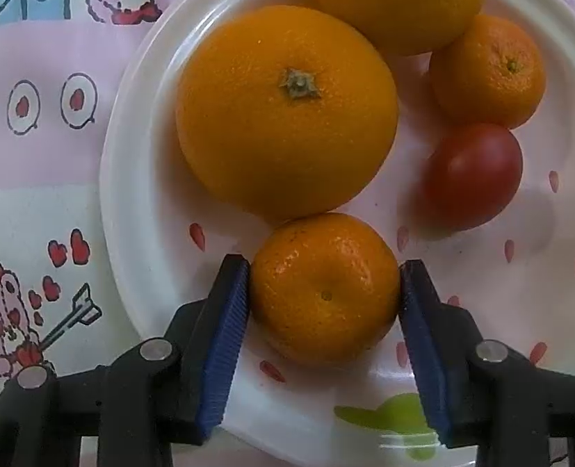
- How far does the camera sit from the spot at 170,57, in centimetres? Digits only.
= 12.5
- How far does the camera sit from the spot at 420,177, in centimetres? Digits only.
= 14.7
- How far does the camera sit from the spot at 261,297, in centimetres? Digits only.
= 11.3
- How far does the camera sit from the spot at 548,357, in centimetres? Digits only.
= 12.8
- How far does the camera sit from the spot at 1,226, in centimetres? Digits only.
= 12.4
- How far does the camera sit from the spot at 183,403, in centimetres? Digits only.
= 7.4
